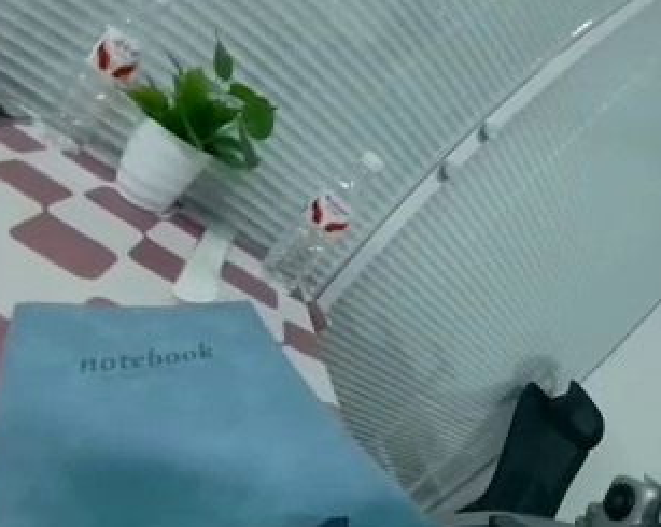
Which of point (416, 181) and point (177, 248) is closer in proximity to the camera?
point (177, 248)

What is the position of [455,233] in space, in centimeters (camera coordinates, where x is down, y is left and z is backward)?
(-7.2, -25.6, -66.7)

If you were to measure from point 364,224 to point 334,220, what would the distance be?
0.564 feet

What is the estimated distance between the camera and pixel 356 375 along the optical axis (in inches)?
29.95

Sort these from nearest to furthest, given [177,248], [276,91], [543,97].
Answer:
[177,248]
[276,91]
[543,97]

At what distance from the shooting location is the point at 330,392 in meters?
0.33

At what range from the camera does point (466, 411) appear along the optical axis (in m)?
0.93

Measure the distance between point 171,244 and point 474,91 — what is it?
550 millimetres

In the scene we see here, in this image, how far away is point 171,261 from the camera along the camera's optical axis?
1.163ft

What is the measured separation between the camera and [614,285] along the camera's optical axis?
0.84 m

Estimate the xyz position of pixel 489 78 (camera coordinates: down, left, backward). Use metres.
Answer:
(-0.362, -0.268, -0.557)

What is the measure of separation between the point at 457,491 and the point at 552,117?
5.096 feet

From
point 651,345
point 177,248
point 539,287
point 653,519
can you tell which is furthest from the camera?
point 651,345

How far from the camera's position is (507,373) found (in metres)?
0.89

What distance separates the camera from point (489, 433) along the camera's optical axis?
3.343 ft

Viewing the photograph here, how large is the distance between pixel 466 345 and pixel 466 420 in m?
0.36

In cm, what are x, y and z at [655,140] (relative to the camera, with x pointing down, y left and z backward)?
(-42.9, -85.2, -65.3)

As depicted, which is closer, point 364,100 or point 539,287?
point 364,100

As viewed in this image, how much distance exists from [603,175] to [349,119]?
65.5 cm

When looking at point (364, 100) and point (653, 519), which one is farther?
point (364, 100)

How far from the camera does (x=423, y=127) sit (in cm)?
57.7

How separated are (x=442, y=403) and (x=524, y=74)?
0.87m

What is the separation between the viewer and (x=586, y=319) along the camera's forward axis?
0.88 meters
